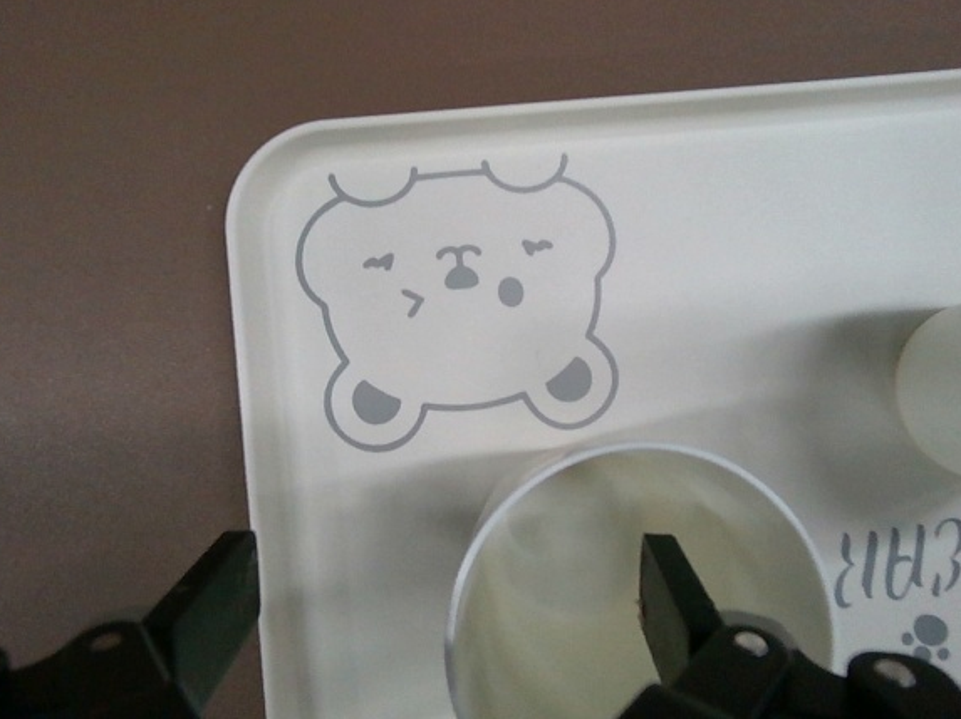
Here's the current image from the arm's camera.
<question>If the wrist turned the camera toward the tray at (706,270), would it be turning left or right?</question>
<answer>right</answer>
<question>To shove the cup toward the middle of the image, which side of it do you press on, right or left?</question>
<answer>right</answer>
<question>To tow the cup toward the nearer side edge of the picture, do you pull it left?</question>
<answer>no</answer>
